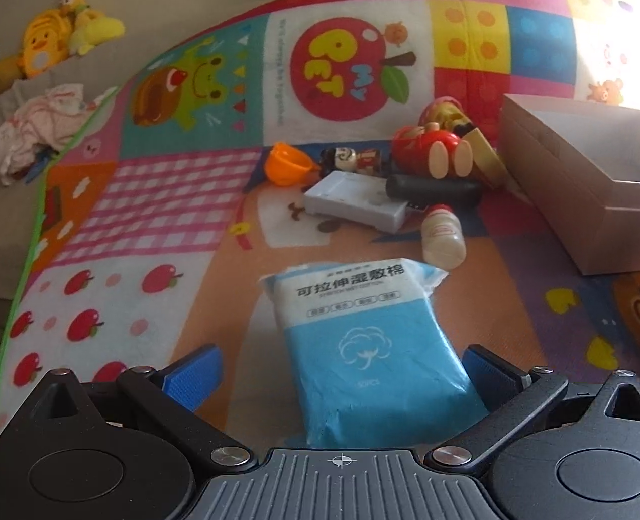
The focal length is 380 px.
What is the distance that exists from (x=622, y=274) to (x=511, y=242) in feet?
0.286

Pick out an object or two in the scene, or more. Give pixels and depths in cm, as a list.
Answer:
- blue wipes pack (364, 341): 12.3 cm

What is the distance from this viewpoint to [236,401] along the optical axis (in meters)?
0.170

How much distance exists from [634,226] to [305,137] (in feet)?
1.131

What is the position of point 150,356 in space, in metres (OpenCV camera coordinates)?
(-0.098, 0.056, 0.196)

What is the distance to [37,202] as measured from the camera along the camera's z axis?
391mm

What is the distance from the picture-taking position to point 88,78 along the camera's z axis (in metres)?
0.930

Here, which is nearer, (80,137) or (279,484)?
(279,484)

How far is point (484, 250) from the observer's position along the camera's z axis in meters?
0.235

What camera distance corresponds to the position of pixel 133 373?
92mm

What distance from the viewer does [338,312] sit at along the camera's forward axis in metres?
0.132

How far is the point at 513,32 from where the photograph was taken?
352mm

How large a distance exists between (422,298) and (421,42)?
36.6 centimetres

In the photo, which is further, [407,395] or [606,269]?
[606,269]

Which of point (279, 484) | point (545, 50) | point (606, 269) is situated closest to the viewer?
point (279, 484)

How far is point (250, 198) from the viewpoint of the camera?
329 millimetres

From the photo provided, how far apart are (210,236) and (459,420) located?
235 millimetres

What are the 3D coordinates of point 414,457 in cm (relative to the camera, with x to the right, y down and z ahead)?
(1.7, 3.7, 6.1)
